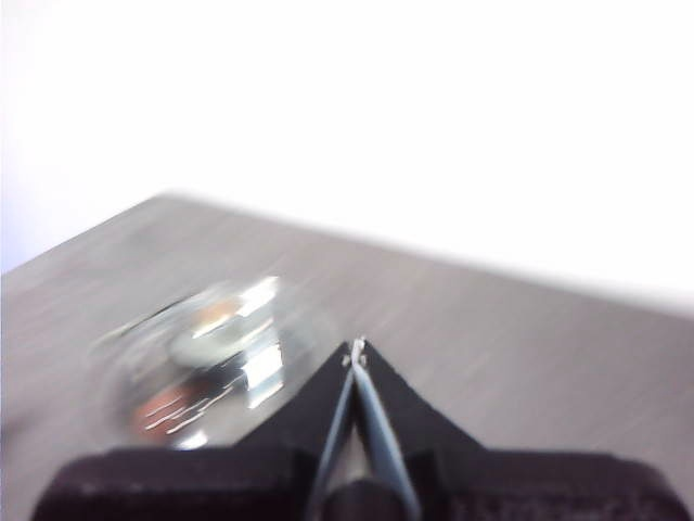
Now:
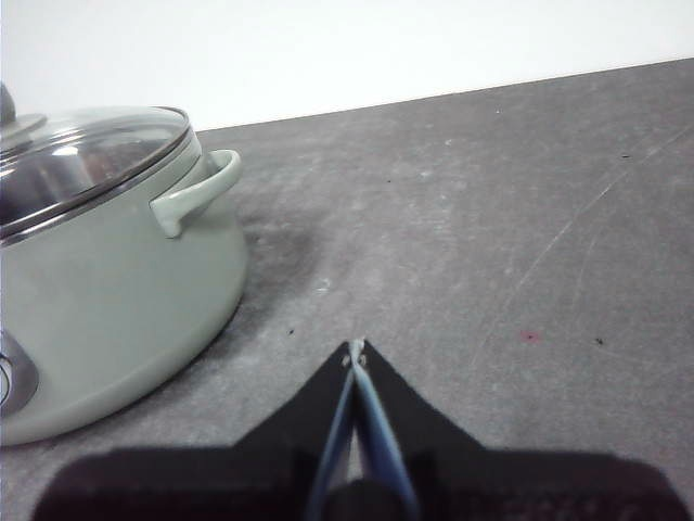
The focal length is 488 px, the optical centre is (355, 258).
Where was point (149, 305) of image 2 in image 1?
hidden
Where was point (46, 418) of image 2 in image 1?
out of view
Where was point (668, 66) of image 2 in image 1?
out of view
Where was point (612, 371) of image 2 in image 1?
out of view
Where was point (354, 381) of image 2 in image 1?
on the gripper
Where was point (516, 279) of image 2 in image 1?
hidden
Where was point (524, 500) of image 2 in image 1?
on the gripper
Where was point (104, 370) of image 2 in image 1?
hidden
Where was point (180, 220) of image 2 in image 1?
hidden
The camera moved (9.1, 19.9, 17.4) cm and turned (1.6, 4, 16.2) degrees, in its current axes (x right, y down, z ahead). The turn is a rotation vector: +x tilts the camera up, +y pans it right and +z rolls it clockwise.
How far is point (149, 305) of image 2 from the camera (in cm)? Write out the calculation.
Same point in image 1: hidden, so can't triangulate
Estimated depth ≈ 28.2 cm
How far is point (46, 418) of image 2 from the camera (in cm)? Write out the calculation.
Same point in image 1: out of view, so can't triangulate
Estimated depth ≈ 27.0 cm
